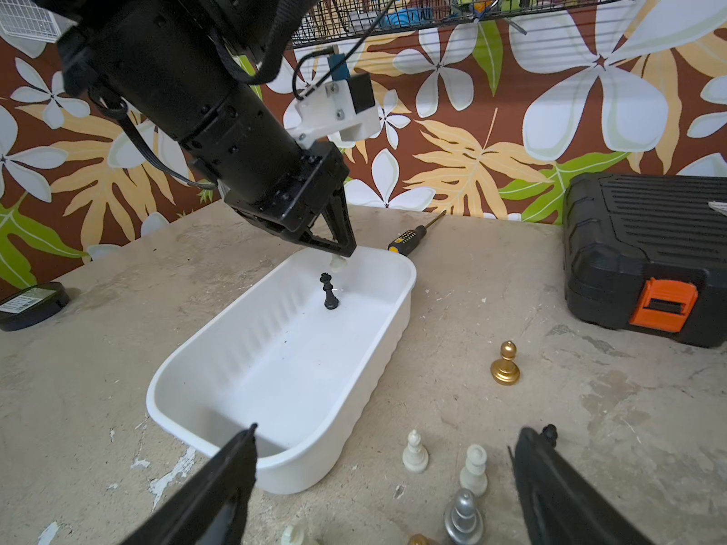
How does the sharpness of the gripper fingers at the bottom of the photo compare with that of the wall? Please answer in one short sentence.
The gripper fingers at the bottom appear blurrier than the wall.
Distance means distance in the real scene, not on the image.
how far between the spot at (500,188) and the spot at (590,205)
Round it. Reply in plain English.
Best guess: 19 centimetres.
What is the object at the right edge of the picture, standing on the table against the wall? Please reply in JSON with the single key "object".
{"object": "black plastic case with an orange latch"}
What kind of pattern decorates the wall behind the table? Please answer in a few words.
Large flowers and leaves
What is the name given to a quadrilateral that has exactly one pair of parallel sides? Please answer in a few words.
A trapezoid (or trapezium)
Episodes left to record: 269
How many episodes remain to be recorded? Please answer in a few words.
269 episodes
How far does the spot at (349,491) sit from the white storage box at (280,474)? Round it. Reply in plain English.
About 6 centimetres.
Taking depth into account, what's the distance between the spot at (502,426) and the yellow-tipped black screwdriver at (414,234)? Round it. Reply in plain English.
About 29 centimetres.
